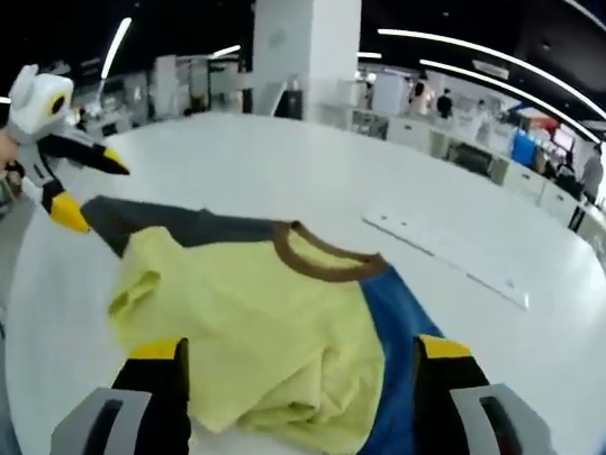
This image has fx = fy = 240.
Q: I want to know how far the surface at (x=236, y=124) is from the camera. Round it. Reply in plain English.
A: Around 105 cm.
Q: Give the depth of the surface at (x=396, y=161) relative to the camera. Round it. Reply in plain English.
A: 65 cm.
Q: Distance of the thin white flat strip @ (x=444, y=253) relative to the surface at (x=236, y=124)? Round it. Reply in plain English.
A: Around 106 cm, point to point.
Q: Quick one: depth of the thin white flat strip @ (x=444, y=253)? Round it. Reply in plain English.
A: Depth: 30 cm.
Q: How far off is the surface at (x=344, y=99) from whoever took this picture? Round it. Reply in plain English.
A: The camera is 230 cm from the surface at (x=344, y=99).
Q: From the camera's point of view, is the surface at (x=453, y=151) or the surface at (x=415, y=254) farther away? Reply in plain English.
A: My answer is the surface at (x=453, y=151).
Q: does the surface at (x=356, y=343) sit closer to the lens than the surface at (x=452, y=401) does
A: No.
